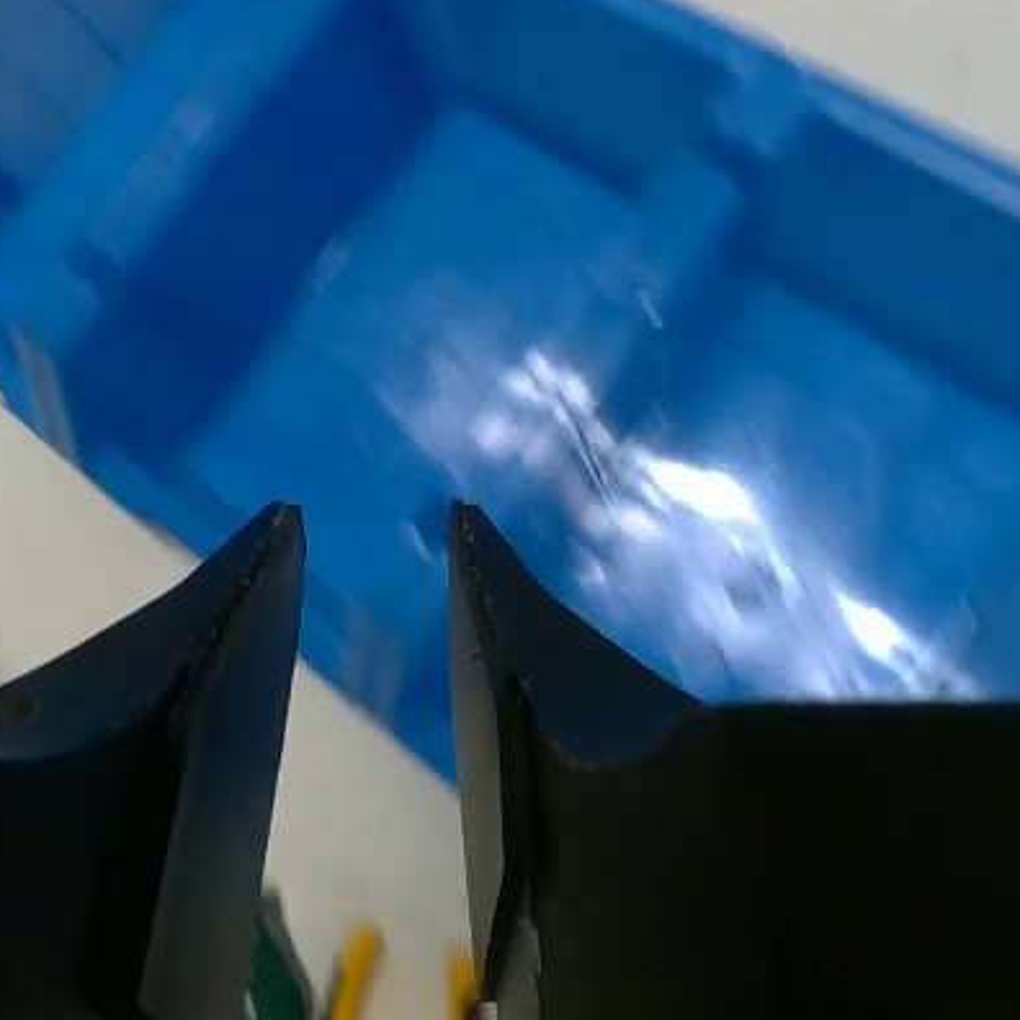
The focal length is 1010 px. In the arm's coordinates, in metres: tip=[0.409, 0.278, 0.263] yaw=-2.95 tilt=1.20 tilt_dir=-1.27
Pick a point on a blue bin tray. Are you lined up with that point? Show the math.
Blue bin tray: pixel (307, 189)
Going straight down, the gripper lands at: (559, 649)
Gap right in the picture: about -0.083 m
Gap up in the picture: about 0.166 m
Picture right, in the arm's axes = (cos(yaw), sin(yaw)) = (cos(-2.95), sin(-2.95)) = (-0.982, -0.190)
Picture up, in the arm's axes = (-sin(yaw), cos(yaw)) = (0.190, -0.982)
Move = gap right * picture right + gap up * picture up = -0.083 * (-0.982, -0.190) + 0.166 * (0.190, -0.982) = (0.113, -0.147) m
New position = tip + move = (0.409, 0.278) + (0.113, -0.147) = (0.522, 0.131) m
Length of the move = sqrt(0.113^2 + (-0.147)^2) = 0.185 m
Lined up (within 0.02 m)? 0.185 >= 0.02, so no
